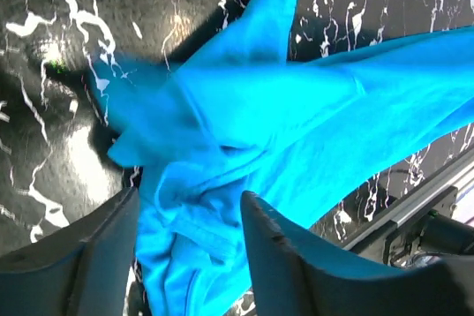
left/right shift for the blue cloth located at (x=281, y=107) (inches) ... 2 to the right
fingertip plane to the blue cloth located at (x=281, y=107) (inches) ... 3
